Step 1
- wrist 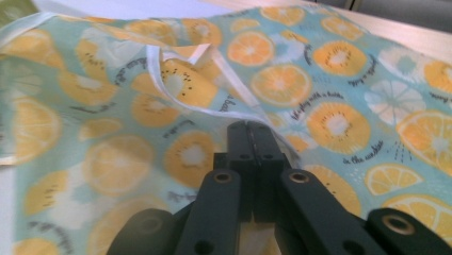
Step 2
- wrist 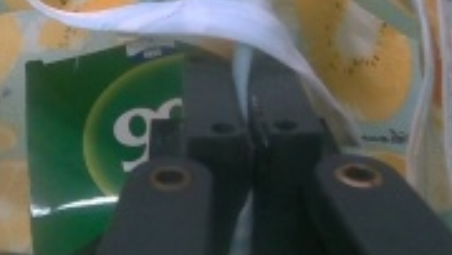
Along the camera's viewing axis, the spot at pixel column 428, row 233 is 6 cm out.
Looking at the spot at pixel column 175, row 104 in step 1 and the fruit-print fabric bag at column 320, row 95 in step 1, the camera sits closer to the spot at pixel column 175, row 104 in step 1.
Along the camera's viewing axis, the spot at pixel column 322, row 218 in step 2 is 7 cm out.
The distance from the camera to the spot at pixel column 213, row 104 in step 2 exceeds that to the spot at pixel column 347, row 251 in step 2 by 2 cm.
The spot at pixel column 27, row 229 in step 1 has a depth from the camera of 12 cm.
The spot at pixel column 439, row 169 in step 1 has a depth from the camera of 16 cm.
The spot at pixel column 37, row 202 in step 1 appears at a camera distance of 13 cm.
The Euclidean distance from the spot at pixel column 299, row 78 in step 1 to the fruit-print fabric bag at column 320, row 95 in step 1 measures 3 cm.
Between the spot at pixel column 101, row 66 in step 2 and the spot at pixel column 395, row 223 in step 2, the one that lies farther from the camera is the spot at pixel column 101, row 66 in step 2.
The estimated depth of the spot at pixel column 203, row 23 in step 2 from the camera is 9 cm.
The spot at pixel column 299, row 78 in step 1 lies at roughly 22 cm from the camera.
